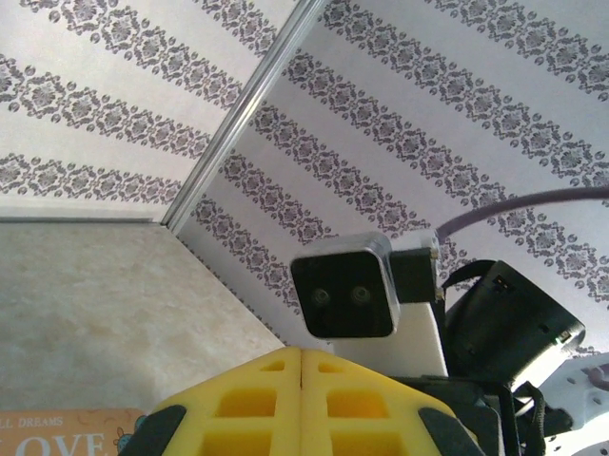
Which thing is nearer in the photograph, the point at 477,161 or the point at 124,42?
the point at 124,42

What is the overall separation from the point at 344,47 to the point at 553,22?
37.7 cm

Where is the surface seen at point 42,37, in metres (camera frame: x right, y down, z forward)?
(-0.330, -0.250, 0.477)

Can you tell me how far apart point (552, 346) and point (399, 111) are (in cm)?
63.6

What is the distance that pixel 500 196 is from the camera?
69.1cm

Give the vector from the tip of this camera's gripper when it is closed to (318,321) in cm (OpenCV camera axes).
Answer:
(0.8, 0.5, 6.7)

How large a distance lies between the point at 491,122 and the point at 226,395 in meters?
0.764

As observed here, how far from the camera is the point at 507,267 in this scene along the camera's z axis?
0.701 ft

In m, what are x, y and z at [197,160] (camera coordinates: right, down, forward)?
(-0.239, -0.169, 0.887)

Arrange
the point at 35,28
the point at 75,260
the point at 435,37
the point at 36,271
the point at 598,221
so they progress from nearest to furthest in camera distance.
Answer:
1. the point at 35,28
2. the point at 36,271
3. the point at 75,260
4. the point at 598,221
5. the point at 435,37

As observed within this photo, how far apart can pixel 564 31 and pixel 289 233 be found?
633mm

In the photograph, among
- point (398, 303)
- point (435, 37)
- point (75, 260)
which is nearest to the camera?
point (398, 303)

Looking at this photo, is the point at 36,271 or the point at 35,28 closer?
the point at 35,28

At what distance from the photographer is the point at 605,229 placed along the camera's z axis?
2.097 feet

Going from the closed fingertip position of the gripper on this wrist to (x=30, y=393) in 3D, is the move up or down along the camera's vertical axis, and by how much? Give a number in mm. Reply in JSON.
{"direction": "down", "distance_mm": 137}

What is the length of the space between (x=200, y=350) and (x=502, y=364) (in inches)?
19.81

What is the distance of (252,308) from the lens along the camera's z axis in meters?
0.880

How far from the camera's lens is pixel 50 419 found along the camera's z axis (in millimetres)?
309

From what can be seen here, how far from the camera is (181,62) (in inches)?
26.31

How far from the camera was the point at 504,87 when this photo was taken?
26.91 inches

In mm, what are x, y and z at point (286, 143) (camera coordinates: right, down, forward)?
(-25, -196, 842)

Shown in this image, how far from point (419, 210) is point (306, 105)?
331 millimetres

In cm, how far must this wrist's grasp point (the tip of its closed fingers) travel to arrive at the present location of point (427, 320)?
8.1

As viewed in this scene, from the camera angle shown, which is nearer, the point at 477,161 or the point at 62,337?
the point at 62,337

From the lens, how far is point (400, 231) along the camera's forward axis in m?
0.761

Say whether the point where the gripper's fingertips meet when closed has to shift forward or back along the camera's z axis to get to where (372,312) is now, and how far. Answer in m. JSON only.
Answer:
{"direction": "forward", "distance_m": 0.058}

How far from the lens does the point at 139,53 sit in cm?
59.4
